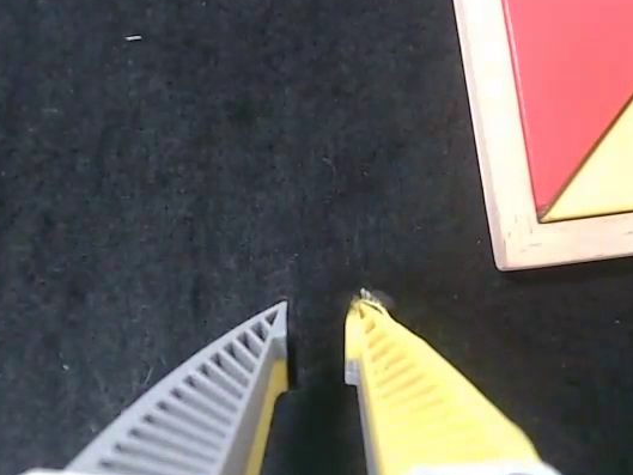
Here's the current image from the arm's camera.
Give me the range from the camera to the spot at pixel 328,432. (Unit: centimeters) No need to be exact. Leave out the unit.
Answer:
13
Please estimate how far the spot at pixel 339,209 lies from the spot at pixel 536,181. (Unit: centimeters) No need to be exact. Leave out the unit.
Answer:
5
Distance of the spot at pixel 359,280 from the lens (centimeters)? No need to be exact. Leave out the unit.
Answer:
14
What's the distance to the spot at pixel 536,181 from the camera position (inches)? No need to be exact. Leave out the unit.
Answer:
5
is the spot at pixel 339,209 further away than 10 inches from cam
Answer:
no
